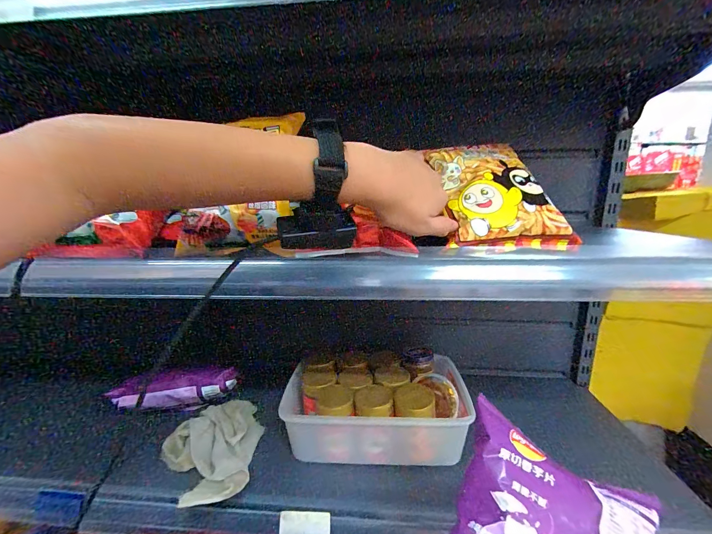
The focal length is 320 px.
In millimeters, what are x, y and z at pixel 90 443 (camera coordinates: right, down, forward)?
(-447, 297, 542)

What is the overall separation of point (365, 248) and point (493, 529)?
0.27 m

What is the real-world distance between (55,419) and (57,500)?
0.12 metres

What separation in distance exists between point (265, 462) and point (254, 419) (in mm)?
111

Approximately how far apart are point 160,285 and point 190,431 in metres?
0.32

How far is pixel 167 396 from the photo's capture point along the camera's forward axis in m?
0.59

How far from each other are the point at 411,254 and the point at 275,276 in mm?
158

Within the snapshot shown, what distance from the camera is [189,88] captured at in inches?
14.54

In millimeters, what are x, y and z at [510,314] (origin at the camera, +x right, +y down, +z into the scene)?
(359, 108, 728)

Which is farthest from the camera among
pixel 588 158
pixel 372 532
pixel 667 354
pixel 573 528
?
pixel 667 354

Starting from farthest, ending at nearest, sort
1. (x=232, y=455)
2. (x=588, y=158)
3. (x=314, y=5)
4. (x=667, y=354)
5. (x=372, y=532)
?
1. (x=667, y=354)
2. (x=588, y=158)
3. (x=232, y=455)
4. (x=372, y=532)
5. (x=314, y=5)

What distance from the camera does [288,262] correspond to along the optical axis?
0.37 m

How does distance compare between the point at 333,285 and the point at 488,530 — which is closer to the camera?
the point at 488,530

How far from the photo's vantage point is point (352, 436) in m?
0.50

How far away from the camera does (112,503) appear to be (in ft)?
1.54

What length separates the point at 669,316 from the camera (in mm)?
761

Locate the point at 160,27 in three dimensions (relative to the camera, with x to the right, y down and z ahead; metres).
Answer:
(-0.186, -0.228, 0.302)

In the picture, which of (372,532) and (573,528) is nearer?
(573,528)

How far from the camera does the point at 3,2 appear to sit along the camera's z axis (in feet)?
1.01

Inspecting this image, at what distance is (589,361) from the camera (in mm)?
711

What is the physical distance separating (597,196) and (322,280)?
63.1 centimetres

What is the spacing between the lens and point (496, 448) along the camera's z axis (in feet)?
0.89

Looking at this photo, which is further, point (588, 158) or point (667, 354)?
point (667, 354)
